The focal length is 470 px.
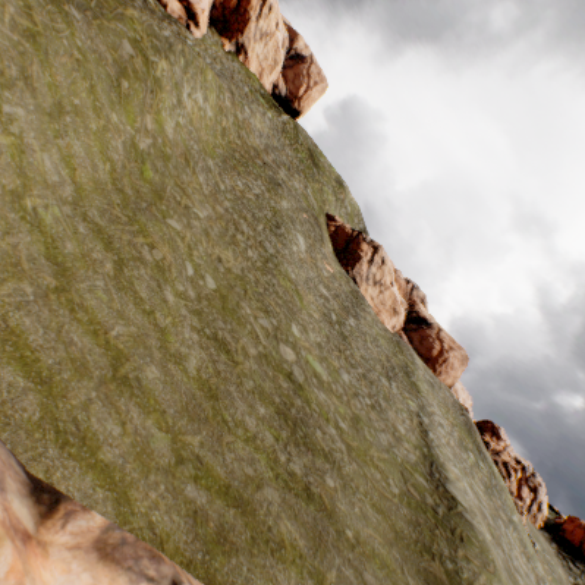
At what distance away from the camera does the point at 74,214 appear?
53.9 feet

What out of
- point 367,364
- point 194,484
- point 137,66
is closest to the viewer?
point 194,484

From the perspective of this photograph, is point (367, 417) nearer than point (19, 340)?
No

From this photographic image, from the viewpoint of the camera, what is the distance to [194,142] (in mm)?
32164

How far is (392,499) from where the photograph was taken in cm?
2220

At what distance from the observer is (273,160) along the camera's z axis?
53.6m

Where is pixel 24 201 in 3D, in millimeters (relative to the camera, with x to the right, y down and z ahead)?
(-8155, -2767, 14102)

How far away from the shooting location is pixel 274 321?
87.9 feet

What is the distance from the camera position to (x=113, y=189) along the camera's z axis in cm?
2017

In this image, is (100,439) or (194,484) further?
(194,484)

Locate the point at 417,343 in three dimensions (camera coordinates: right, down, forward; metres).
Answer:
(14.56, 5.98, 55.23)

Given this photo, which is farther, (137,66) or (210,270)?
(137,66)

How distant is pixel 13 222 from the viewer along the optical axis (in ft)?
43.5

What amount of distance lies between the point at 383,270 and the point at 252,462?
44272 millimetres

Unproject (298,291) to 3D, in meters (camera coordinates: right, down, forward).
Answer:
(0.40, -0.12, 33.42)

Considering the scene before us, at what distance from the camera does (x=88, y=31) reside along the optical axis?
906 inches

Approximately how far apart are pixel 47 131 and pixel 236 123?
110 ft

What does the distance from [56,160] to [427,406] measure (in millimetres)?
33079

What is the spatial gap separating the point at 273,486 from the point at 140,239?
37.0ft

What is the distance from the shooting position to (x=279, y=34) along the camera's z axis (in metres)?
70.1

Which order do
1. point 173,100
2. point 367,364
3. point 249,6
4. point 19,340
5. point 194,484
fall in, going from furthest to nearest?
point 249,6
point 367,364
point 173,100
point 194,484
point 19,340

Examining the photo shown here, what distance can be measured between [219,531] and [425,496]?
1574cm

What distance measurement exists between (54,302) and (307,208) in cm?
4101
